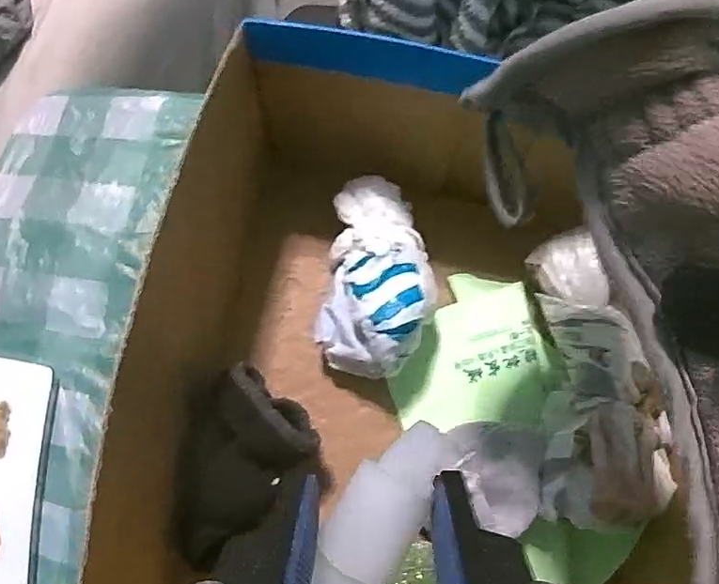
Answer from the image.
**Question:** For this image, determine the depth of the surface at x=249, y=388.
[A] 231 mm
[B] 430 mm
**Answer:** [A] 231 mm

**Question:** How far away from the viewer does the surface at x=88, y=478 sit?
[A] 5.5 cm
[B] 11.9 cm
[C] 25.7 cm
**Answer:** [C] 25.7 cm

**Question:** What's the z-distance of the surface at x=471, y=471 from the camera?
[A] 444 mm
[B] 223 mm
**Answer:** [B] 223 mm

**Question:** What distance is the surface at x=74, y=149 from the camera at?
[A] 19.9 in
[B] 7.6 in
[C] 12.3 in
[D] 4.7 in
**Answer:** [C] 12.3 in

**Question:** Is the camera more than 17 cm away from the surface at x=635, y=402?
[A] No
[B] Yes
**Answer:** [B] Yes

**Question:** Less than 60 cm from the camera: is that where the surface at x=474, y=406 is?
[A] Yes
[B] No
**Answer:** [A] Yes

